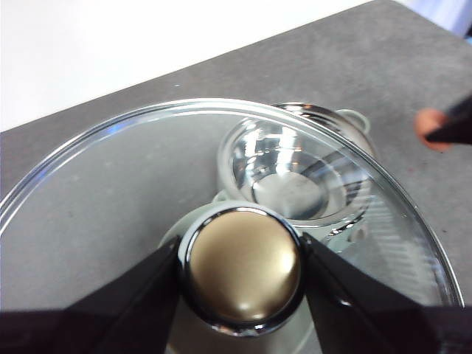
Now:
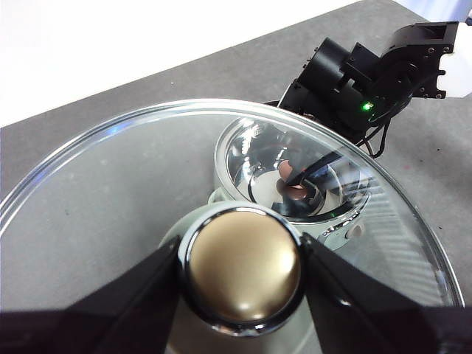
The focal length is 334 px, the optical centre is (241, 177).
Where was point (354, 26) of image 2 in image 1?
[359, 28]
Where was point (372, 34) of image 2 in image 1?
[377, 36]
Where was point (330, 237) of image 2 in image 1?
[333, 240]
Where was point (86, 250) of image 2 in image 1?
[91, 250]
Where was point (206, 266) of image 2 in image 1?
moved
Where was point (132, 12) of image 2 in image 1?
[137, 16]
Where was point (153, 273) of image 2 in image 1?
on the gripper
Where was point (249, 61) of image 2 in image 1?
[254, 63]
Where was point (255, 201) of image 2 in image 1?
[257, 203]
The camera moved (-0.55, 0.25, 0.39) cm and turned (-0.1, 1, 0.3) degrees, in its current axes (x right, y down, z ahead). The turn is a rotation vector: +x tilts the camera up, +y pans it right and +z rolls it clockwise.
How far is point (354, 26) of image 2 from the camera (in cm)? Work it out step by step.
Match in image 1: (359, 28)
Lens distortion: small
With the camera's turn undone = (359, 28) rotated by (0.1, -1, -0.3) degrees = (352, 28)
Shift in x = 352 - 354 = -2 px, too small to triangulate
Depth ≈ 94.3 cm
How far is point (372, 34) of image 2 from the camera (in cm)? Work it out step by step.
Match in image 1: (377, 36)
Lens distortion: small
With the camera's turn undone = (377, 36) rotated by (0.1, -1, -0.3) degrees = (370, 36)
Shift in x = 370 - 372 = -2 px, too small to triangulate
Depth ≈ 92.0 cm
